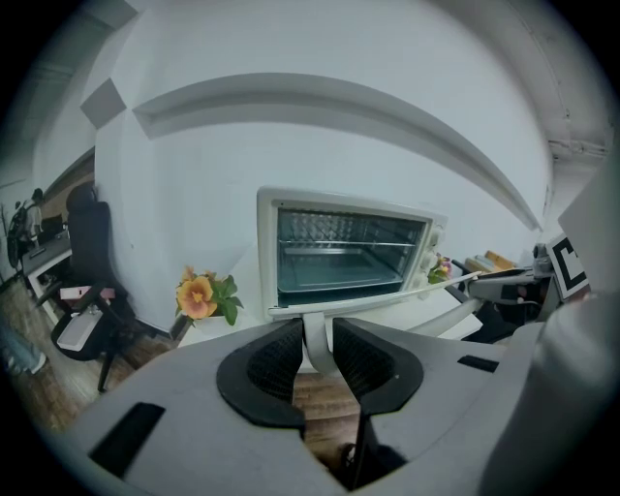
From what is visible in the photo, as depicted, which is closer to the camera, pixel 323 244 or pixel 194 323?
pixel 194 323

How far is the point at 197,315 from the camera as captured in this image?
169 millimetres

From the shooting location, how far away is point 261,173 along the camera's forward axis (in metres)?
0.60

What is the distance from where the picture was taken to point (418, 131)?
568mm

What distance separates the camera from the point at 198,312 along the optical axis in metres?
0.17

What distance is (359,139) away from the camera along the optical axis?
58.3 centimetres

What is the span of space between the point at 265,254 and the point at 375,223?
1.251 feet

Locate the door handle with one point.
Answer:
[318, 347]

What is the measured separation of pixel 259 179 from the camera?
2.013 feet

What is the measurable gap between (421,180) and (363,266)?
0.69 m

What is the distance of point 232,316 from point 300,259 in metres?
0.25

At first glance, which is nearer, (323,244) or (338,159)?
(323,244)

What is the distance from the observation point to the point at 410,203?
0.72 metres

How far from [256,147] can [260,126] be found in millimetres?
102

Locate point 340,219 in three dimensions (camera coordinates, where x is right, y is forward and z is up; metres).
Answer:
(0.090, 0.475, 0.094)

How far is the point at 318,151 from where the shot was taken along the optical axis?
59.3 cm

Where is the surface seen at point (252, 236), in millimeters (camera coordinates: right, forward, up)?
(-309, 707, 55)

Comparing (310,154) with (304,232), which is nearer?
(304,232)
